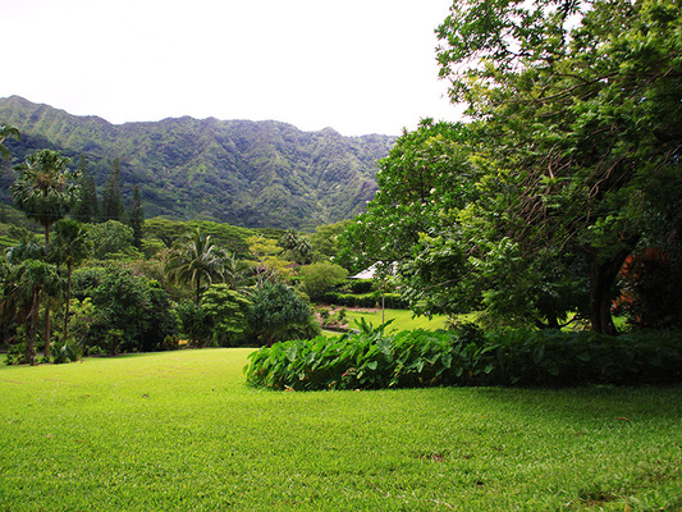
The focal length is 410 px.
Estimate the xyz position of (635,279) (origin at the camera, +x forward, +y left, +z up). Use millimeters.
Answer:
(8434, -6062, -486)

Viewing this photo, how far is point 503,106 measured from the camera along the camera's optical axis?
16.6ft

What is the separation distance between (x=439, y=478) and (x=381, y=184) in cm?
694

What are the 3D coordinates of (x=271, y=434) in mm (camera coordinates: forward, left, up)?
(3458, 577, -1495)

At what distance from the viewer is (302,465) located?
111 inches

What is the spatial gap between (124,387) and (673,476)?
7.09m

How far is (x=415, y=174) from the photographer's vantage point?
27.9 feet

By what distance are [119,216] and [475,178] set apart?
5866 cm

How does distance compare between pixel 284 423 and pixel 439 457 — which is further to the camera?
pixel 284 423

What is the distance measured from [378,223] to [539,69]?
3.64m

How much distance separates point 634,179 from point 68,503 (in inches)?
215

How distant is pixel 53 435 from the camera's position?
3601mm

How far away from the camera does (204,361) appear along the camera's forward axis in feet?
40.6

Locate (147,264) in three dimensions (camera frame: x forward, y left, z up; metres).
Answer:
(38.90, 18.14, -0.77)

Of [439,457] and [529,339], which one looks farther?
[529,339]

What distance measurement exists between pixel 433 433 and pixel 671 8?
430 centimetres

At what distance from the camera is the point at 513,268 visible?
4.06m

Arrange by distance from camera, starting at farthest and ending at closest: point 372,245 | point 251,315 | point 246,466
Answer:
point 251,315 → point 372,245 → point 246,466

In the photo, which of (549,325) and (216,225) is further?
(216,225)

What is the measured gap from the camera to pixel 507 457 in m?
2.89

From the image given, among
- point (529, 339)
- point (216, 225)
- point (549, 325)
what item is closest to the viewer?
point (529, 339)

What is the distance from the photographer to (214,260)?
34.0m

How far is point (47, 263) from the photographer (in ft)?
67.0
